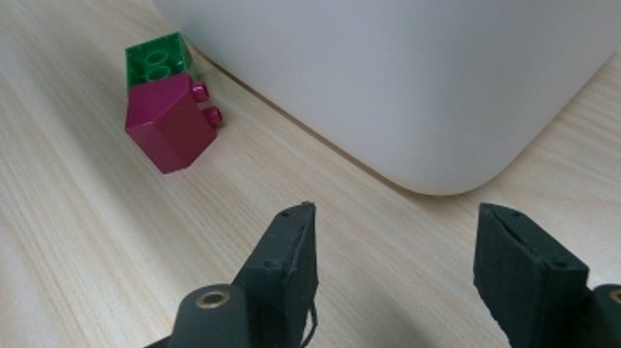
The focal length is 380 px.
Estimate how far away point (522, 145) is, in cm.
14.8
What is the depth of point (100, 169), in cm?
19.7
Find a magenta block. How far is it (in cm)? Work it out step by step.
Position in the image: (171, 126)
Edge pixels: (138, 146), (204, 89)
Span in pixels = √((204 − 138)² + (146 − 89)²) = 87 px
True span ≈ 4.0 cm
Distance from the camera = focal length × true span ÷ span in pixels = 380 × 4.0 ÷ 87 = 17.5 cm
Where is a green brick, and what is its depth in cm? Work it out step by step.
Position in the image: (159, 58)
Edge pixels: (127, 65), (188, 53)
Span in pixels = √((188 − 127)² + (65 − 53)²) = 62 px
True span ≈ 3.5 cm
Distance from the camera = focal length × true span ÷ span in pixels = 380 × 3.5 ÷ 62 = 21.5 cm
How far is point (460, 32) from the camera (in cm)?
8.7
